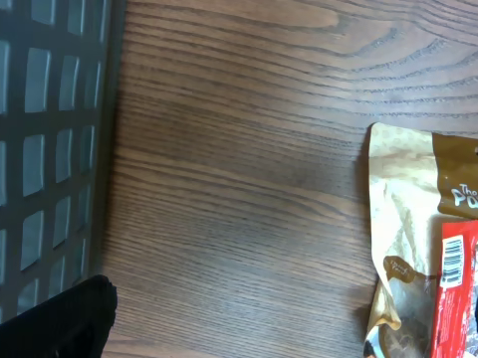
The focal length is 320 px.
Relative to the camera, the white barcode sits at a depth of 0.20 metres.
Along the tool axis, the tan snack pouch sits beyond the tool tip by 0.12 metres.
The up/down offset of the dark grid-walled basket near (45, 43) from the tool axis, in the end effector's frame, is 0.06 metres up.
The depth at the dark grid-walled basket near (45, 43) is 0.14 metres.
